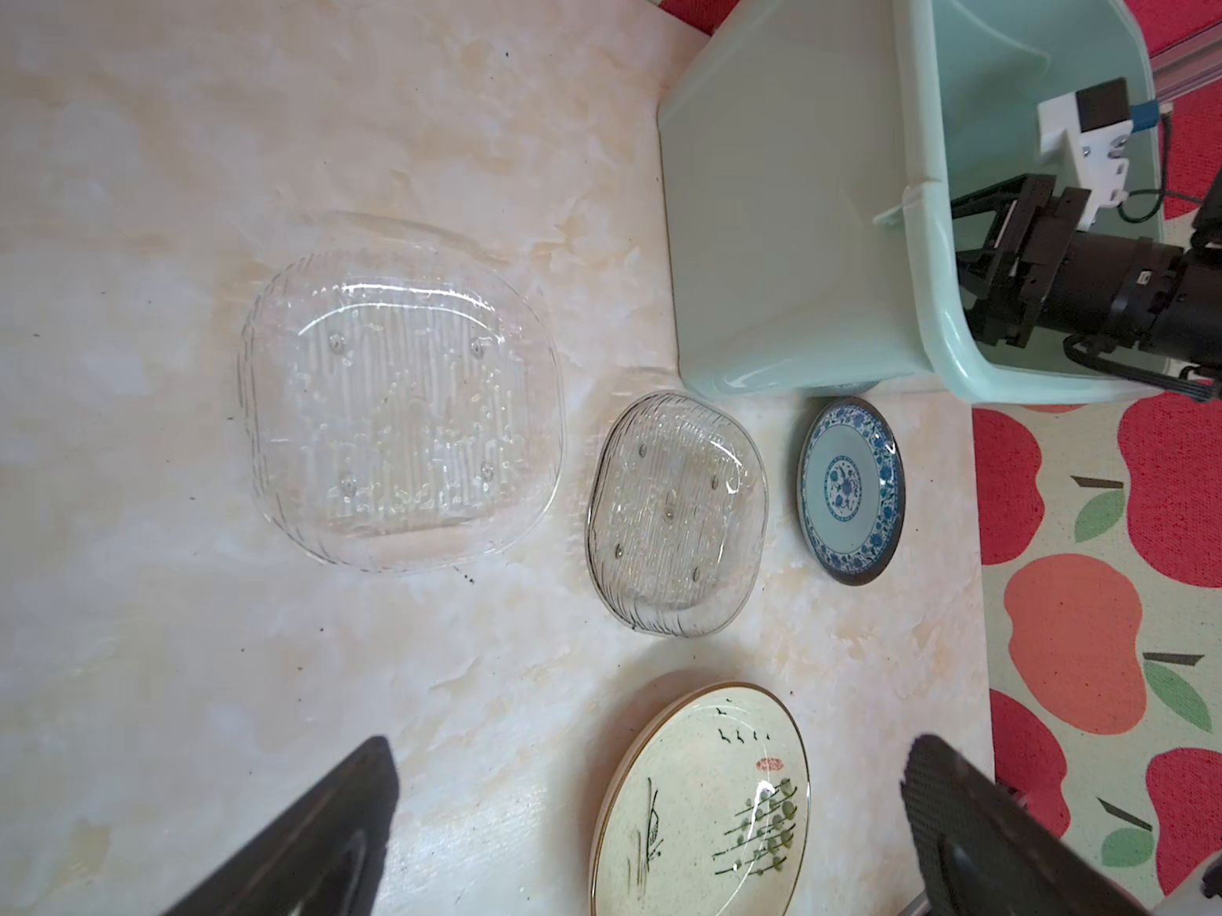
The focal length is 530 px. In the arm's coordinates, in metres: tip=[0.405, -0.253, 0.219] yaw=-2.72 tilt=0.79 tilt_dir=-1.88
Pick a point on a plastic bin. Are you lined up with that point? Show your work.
Plastic bin: at (813, 125)
Going straight down, the gripper lands at: (414, 603)
Offset right in the picture ≈ 0.141 m
Offset up in the picture ≈ 0.213 m
Picture right, in the arm's axes = (cos(yaw), sin(yaw)) = (cos(-2.72), sin(-2.72)) = (-0.912, -0.409)
Picture up, in the arm's axes = (-sin(yaw), cos(yaw)) = (0.409, -0.912)
Move = offset right × picture right + offset up × picture up = 0.141 × (-0.912, -0.409) + 0.213 × (0.409, -0.912) = (-0.041, -0.252) m
Target = tip + move = (0.405, -0.253) + (-0.041, -0.252) = (0.364, -0.505) m
Distance to move = √((-0.041)² + (-0.252)²) = 0.255 m
Lined up (within 0.02 m)? 0.255 ≥ 0.02, so no
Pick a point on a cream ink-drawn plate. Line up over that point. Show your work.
Cream ink-drawn plate: at (698, 849)
Going straight down, the gripper lands at: (414, 603)
Offset right in the picture ≈ 0.186 m
Offset up in the picture ≈ -0.171 m
Picture right, in the arm's axes = (cos(yaw), sin(yaw)) = (cos(-2.72), sin(-2.72)) = (-0.912, -0.409)
Picture up, in the arm's axes = (-sin(yaw), cos(yaw)) = (0.409, -0.912)
Move = offset right × picture right + offset up × picture up = 0.186 × (-0.912, -0.409) + (-0.171) × (0.409, -0.912) = (-0.240, 0.080) m
Target = tip + move = (0.405, -0.253) + (-0.240, 0.080) = (0.165, -0.173) m
Distance to move = √((-0.240)² + 0.080²) = 0.253 m
Lined up to begin with (within 0.02 m)? 0.253 ≥ 0.02, so no
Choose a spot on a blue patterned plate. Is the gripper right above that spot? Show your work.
Blue patterned plate: at (849, 494)
Going straight down, the gripper lands at: (414, 603)
Offset right in the picture ≈ 0.358 m
Offset up in the picture ≈ 0.058 m
Picture right, in the arm's axes = (cos(yaw), sin(yaw)) = (cos(-2.72), sin(-2.72)) = (-0.912, -0.409)
Picture up, in the arm's axes = (-sin(yaw), cos(yaw)) = (0.409, -0.912)
Move = offset right × picture right + offset up × picture up = 0.358 × (-0.912, -0.409) + 0.058 × (0.409, -0.912) = (-0.303, -0.199) m
Target = tip + move = (0.405, -0.253) + (-0.303, -0.199) = (0.102, -0.452) m
Distance to move = √((-0.303)² + (-0.199)²) = 0.363 m
Lined up (within 0.02 m)? 0.363 ≥ 0.02, so no
